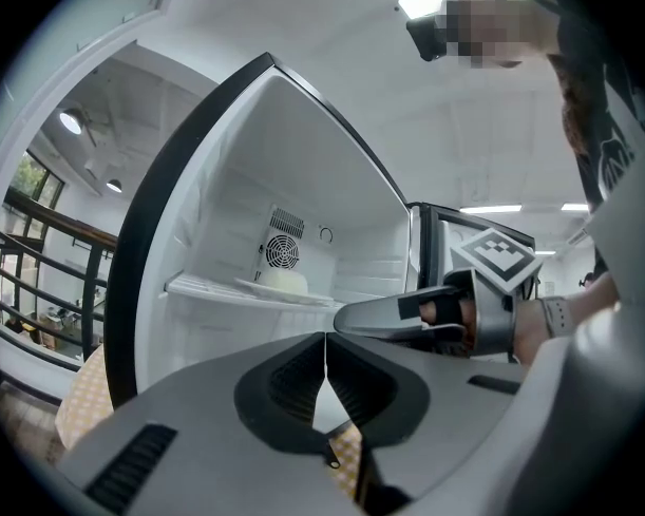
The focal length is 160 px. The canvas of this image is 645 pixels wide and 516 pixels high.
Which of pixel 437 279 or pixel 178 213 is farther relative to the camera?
pixel 437 279

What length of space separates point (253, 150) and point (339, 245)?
32.5cm

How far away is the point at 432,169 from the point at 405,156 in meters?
0.650

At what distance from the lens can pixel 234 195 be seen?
0.277 m

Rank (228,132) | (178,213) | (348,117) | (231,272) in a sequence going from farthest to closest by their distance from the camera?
(348,117), (231,272), (228,132), (178,213)

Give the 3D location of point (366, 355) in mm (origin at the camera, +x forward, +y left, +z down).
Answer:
(74, -23, 51)

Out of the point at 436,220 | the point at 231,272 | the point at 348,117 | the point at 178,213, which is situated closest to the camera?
the point at 178,213

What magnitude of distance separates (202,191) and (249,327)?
27.2cm

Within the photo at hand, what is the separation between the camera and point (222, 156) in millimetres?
129

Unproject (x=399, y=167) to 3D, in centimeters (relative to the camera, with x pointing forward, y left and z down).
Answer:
(282.1, -157.6, -185.3)

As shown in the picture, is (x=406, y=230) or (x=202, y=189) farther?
(x=406, y=230)

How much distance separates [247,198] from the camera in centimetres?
29.4

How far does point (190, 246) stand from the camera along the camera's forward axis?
213 millimetres

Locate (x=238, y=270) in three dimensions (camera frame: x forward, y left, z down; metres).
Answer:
(0.283, 0.161, 0.024)

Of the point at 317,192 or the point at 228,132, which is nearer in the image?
the point at 228,132

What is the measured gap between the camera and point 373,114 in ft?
6.419

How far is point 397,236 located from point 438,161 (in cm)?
345.6

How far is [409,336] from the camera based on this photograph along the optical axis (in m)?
0.105

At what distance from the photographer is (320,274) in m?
0.426

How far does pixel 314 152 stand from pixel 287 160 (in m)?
0.051

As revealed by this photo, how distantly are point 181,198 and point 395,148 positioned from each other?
134.57 inches

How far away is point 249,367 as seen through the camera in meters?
0.061

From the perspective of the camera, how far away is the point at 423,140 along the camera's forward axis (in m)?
2.143
